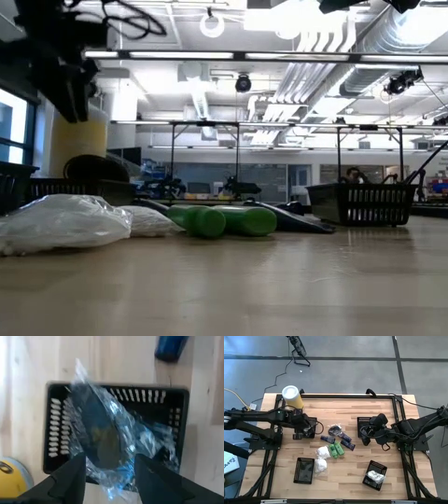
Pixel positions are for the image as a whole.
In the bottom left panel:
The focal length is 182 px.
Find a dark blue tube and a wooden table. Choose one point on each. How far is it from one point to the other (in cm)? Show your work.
Dark blue tube: pixel (171, 344), depth ≈ 19.5 cm
Wooden table: pixel (98, 353), depth ≈ 24.8 cm
Gap in the image plane ≈ 8.0 cm
Depth gap = 24.8 - 19.5 = 5.3 cm
Distance = sqrt(gap in the image plane^2 + depth gap^2) = sqrt(8.0^2 + 5.3^2) = 9.6 cm
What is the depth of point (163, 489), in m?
0.069
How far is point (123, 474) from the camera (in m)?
0.182
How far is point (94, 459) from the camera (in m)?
0.194
